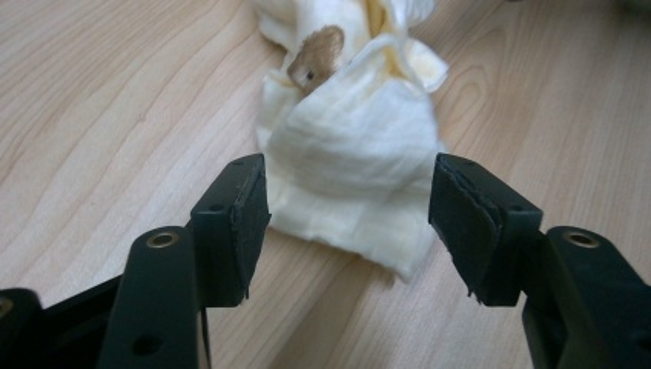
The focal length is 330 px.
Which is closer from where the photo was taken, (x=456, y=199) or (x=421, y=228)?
(x=456, y=199)

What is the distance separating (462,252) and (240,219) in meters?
0.053

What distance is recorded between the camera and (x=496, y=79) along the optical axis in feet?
0.596

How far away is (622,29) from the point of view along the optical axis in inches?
8.41

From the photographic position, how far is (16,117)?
0.452 feet

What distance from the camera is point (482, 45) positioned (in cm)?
19.2

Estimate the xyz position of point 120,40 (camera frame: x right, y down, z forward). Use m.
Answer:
(-0.100, -0.070, 0.161)

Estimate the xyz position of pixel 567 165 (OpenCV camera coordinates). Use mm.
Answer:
(119, -10, 163)

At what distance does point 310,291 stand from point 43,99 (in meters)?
0.140

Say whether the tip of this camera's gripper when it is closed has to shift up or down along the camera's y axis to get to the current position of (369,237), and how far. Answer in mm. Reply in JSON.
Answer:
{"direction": "down", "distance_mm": 18}

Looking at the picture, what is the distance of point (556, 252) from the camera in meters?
0.062

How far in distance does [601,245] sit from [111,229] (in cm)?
14.7

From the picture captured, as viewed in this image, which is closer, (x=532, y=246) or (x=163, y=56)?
(x=532, y=246)

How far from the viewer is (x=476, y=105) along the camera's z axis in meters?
0.172

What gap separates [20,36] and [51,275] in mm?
118

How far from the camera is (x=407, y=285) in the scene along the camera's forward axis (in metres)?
0.129

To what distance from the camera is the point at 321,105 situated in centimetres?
10.2

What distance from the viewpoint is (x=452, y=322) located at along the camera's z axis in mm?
126

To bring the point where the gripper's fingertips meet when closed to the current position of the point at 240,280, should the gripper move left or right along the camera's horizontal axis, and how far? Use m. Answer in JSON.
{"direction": "left", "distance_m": 0.029}

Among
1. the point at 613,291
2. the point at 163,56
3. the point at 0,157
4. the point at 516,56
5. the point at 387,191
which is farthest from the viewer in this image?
the point at 516,56

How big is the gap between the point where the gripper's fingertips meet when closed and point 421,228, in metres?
0.031

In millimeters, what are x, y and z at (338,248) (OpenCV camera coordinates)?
(5, 25, 132)

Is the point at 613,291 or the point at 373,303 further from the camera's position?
the point at 373,303

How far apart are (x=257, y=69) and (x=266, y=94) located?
27 millimetres

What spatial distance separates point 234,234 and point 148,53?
5.24 inches

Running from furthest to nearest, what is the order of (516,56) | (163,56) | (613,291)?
(516,56) > (163,56) > (613,291)

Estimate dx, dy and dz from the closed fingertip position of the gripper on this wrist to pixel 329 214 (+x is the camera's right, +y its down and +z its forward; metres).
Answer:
(-0.009, 0.009, 0.012)
